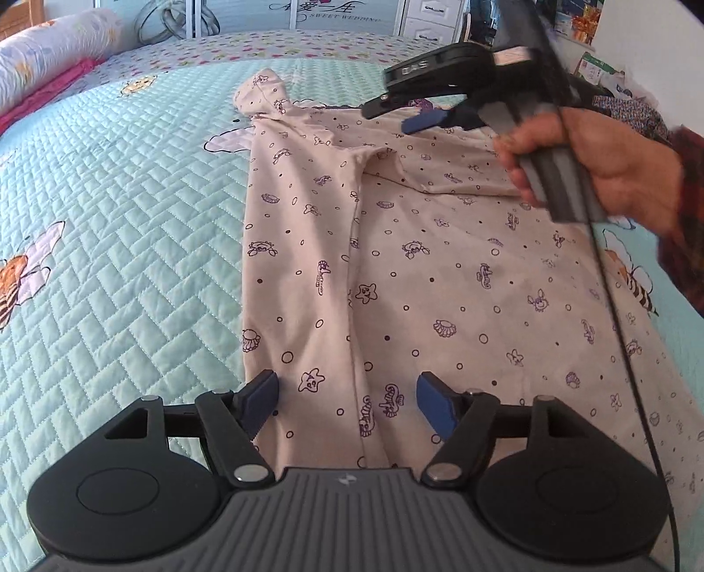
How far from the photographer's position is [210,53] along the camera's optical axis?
2.056ft

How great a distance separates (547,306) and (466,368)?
0.084 metres

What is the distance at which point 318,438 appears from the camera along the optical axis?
0.132m

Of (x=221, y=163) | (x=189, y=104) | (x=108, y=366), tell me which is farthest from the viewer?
(x=189, y=104)

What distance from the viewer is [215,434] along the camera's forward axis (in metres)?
0.073

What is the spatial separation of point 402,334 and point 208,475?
0.419ft

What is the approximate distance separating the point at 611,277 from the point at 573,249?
4.4cm

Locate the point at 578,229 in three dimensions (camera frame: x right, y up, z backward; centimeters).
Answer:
(22.4, 6.6, -25.2)

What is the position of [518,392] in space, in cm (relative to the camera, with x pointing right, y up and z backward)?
(9.2, -5.1, -15.1)

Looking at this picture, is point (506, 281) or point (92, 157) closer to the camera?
point (506, 281)

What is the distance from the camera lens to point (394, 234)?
0.215 meters

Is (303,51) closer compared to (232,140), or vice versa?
(232,140)

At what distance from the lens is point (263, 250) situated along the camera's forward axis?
19.4cm

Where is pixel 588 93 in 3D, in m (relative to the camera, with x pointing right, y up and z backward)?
(1.279, 1.068, -1.101)

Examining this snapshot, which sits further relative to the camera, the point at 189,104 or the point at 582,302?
the point at 189,104

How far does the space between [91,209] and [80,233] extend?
33 mm

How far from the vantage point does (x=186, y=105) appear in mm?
360

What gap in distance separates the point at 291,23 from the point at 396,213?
2.066 meters

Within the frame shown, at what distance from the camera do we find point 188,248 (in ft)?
0.653

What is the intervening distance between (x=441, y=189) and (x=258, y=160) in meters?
0.158

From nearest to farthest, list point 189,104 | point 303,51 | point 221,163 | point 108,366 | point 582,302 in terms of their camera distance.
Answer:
point 108,366, point 582,302, point 221,163, point 189,104, point 303,51

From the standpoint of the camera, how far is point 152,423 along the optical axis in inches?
2.82

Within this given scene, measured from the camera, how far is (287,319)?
0.547ft
